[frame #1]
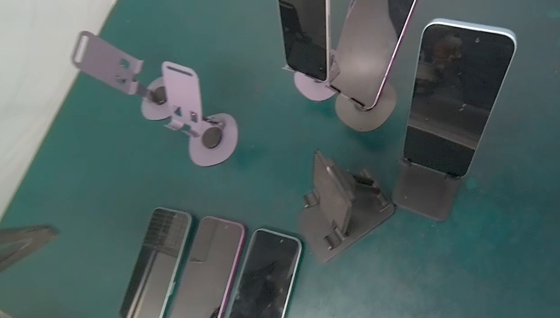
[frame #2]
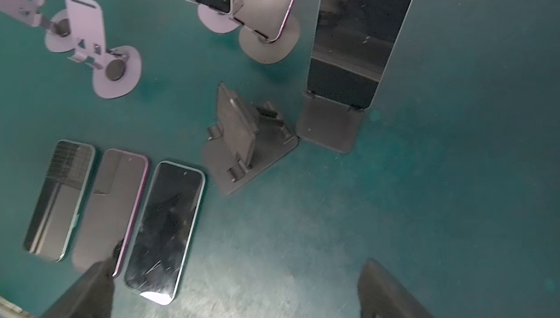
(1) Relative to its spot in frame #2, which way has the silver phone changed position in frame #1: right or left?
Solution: Right
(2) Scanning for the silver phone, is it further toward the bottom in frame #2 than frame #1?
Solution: No
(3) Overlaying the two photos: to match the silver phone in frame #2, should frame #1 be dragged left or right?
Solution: Left
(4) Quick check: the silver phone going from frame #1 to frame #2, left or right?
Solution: Left
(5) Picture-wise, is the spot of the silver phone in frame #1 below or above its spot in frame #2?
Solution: Below
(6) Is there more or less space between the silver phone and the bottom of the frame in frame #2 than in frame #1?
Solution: More
